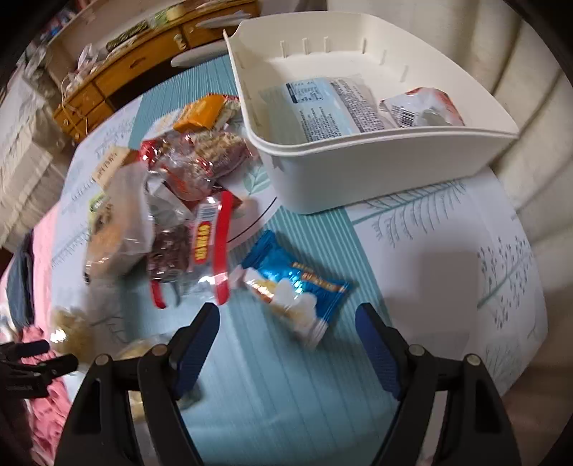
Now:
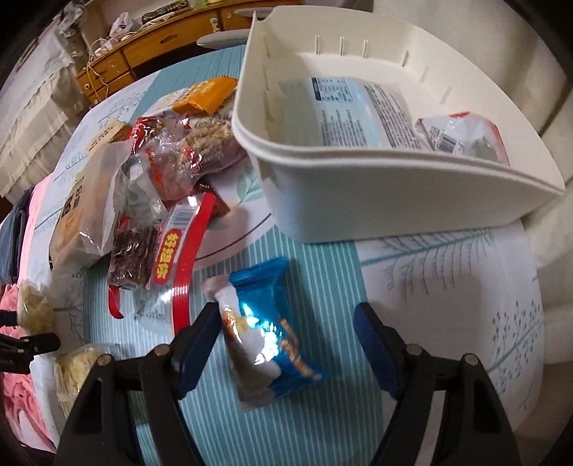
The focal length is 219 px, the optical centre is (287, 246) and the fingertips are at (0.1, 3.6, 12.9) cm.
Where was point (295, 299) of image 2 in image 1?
[308, 258]
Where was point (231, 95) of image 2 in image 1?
[221, 110]
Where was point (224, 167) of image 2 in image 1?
[231, 169]
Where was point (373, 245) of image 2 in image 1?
[359, 208]
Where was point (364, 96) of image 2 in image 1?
[332, 92]
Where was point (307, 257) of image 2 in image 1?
[310, 225]
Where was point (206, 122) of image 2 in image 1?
[204, 135]
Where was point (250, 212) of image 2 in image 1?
[259, 200]
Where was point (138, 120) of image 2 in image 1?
[144, 143]
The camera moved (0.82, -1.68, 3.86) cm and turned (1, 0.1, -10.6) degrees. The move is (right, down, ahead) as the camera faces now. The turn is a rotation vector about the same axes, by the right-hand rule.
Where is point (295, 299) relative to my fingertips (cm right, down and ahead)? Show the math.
In image 1: (308, 258)
Lens distortion: small
Corrected for the turn = (308, 258) rotated by (-1, -0.1, 10.6) degrees = (305, 265)
Disparity in y = 265 - 299 = -34 px
Pixels from centre = 265 - 246 = 19 px
Depth = (focal length · move down - pixels from centre · move ahead) / disparity = (219 · (-1.68) - 19 · 3.86) / (-34) = (-367.92 - 73.34) / (-34) = -441.26 / (-34) = 13.0 cm
Right of the camera = (x - centre x) · depth / focal length = (295 - 287) · 13.0 / 219 = 0.5 cm
Down from the camera = (y - centre y) · depth / focal length = (299 - 246) · 13.0 / 219 = 3.1 cm
From the fingertips = (right, down, depth) - fingertips = (0.5, 3.1, 13.0) - (0.1, 3.6, 12.9) = (0.4, -0.5, 0.1) cm
If I closed now, would that point be between the fingertips? yes
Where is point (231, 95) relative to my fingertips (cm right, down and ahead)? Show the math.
In image 1: (221, 110)
Lens distortion: too large to triangulate
Depth by eye ≈ 16.2 cm
Right of the camera ≈ -5.2 cm
Down from the camera ≈ -13.9 cm
From the fingertips = (right, down, depth) - fingertips = (-5.2, -13.9, 16.2) - (0.1, 3.6, 12.9) = (-5.3, -17.5, 3.3) cm
If I closed now, would that point be between the fingertips? no
